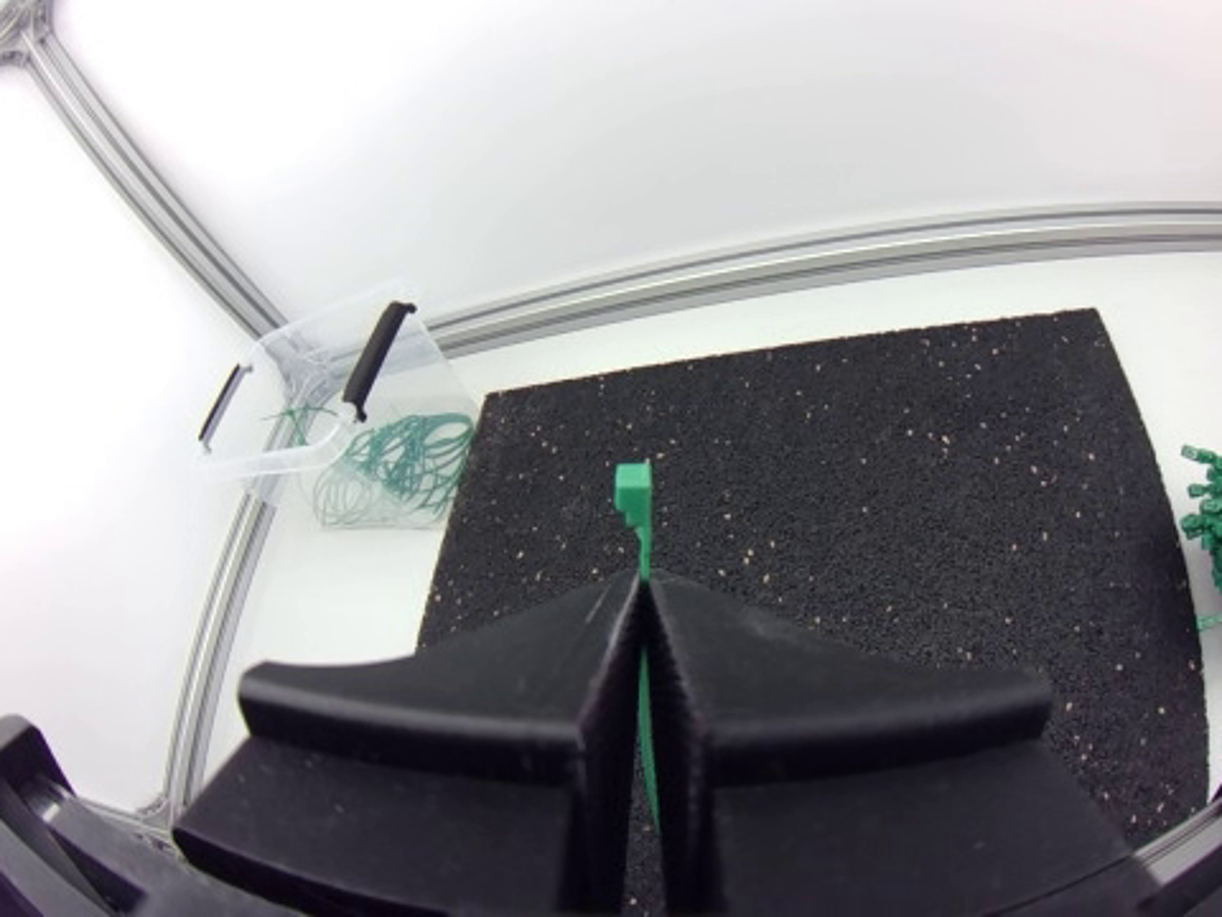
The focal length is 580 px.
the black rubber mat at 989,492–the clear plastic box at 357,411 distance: 18.0 in
